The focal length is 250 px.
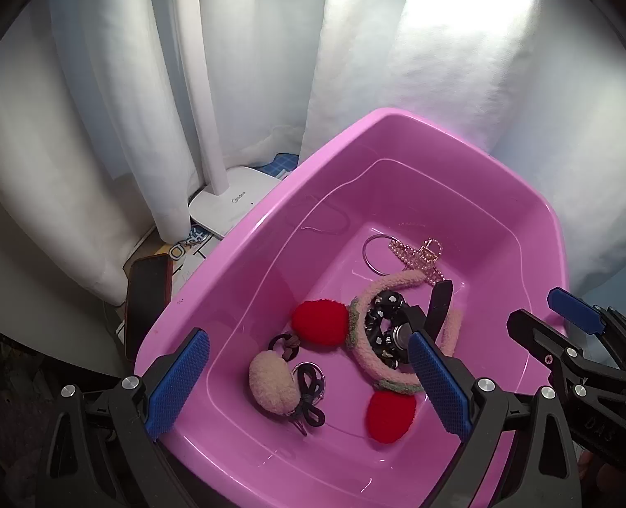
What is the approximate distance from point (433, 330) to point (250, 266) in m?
0.17

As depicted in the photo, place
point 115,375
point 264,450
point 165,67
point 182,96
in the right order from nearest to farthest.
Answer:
1. point 264,450
2. point 165,67
3. point 182,96
4. point 115,375

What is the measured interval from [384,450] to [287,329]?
0.19m

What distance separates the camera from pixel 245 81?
0.27 m

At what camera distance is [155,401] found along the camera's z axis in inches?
2.33

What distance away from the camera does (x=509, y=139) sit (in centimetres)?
22.6

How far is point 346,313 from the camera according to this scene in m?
0.28

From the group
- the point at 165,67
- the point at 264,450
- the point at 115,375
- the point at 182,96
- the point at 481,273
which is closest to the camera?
the point at 264,450

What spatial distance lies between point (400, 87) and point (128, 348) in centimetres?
46.8

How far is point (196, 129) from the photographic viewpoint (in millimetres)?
275

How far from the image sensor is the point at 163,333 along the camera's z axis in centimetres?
10.9

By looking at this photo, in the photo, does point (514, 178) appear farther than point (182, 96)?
No

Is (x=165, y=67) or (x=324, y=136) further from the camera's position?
(x=324, y=136)

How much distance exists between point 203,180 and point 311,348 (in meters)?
0.30

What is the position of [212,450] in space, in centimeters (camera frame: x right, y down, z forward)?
(-5.0, 9.8, 9.1)

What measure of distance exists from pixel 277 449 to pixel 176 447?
0.10 meters

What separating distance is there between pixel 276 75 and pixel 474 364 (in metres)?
0.47

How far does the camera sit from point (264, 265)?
0.17 m

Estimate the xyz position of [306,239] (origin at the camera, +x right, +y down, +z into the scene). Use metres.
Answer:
(-0.006, -0.013, 0.221)

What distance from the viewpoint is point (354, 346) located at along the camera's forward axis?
0.26m

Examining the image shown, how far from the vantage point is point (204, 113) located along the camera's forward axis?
0.858 ft

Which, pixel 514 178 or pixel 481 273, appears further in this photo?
pixel 481 273

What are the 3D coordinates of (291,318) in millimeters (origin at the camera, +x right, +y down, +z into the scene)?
(-24, 74, 285)
